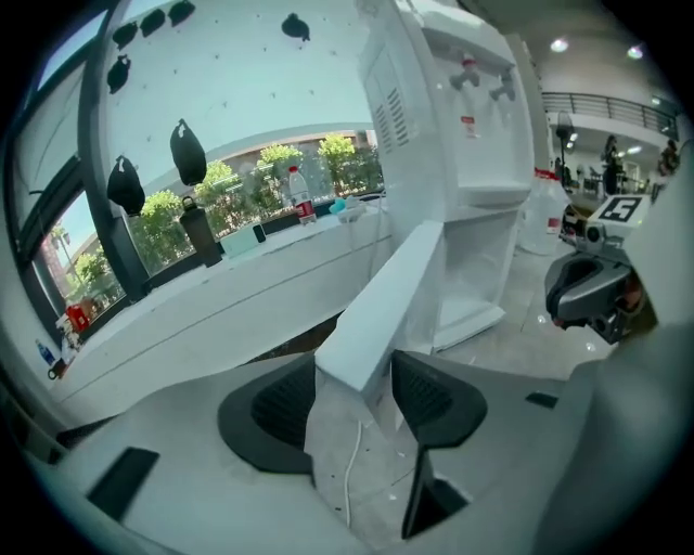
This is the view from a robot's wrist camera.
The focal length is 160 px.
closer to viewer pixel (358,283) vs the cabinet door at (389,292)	cabinet door at (389,292)
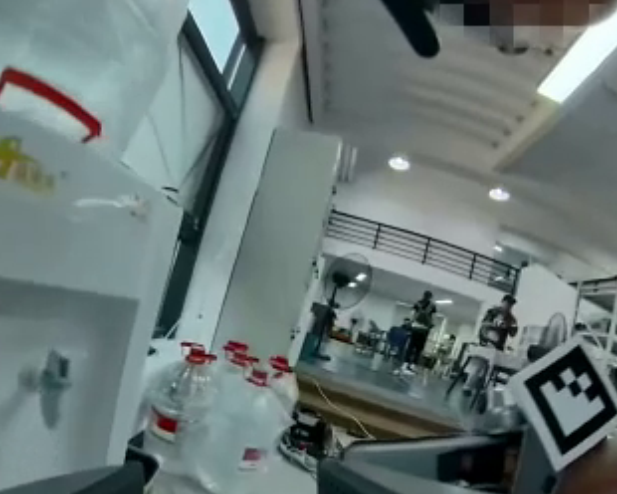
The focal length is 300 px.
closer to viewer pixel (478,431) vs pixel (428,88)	pixel (478,431)
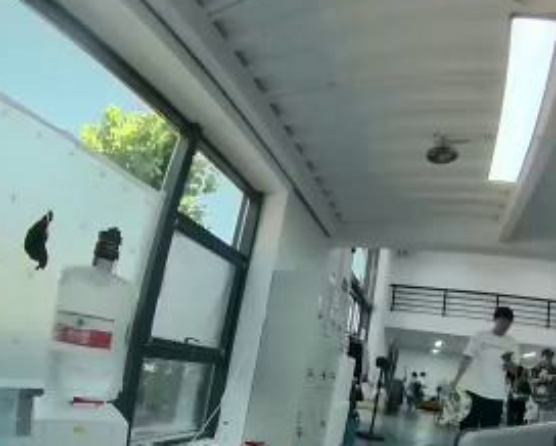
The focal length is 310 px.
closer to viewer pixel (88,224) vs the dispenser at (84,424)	dispenser at (84,424)
